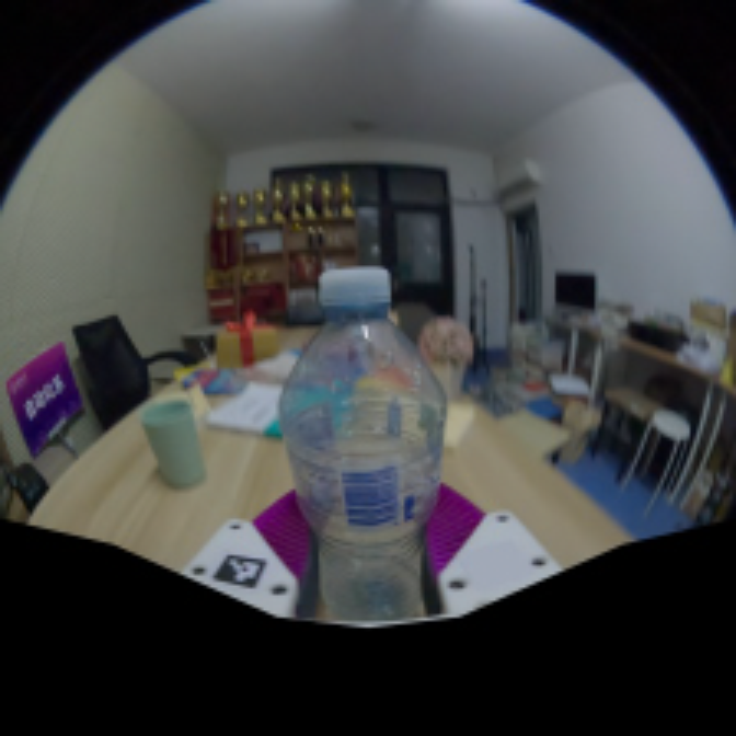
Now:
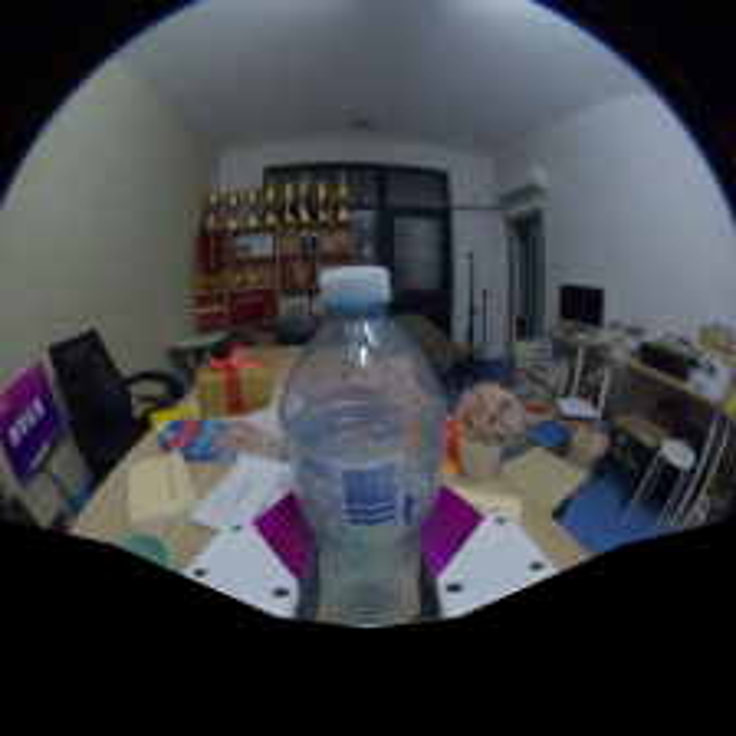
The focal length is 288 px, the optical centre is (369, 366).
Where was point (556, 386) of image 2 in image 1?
[551, 365]
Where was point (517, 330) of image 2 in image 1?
[518, 318]
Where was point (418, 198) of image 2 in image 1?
[419, 195]
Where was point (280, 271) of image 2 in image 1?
[289, 265]
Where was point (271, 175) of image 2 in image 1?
[277, 176]
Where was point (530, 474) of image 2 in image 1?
[513, 432]
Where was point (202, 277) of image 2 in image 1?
[214, 272]
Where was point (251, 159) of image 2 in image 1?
[257, 161]
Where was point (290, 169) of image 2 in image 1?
[296, 170]
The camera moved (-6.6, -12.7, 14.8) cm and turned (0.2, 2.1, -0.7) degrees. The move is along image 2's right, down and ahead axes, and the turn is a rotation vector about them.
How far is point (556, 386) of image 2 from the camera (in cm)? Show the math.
Match in image 1: (551, 365)
Lens distortion: too large to triangulate
Estimated depth ≈ 182.9 cm
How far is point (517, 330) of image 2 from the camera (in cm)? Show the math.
Match in image 1: (518, 318)
Lens distortion: too large to triangulate
Estimated depth ≈ 368.6 cm
